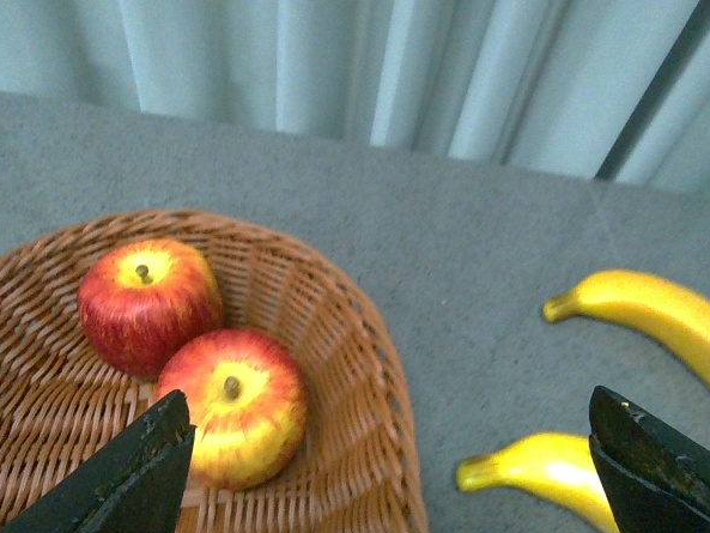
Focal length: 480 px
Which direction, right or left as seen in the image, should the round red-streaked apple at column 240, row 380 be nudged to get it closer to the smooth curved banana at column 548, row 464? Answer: right
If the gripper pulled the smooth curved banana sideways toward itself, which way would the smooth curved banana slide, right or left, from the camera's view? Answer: left
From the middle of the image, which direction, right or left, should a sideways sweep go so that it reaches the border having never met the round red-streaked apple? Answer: right
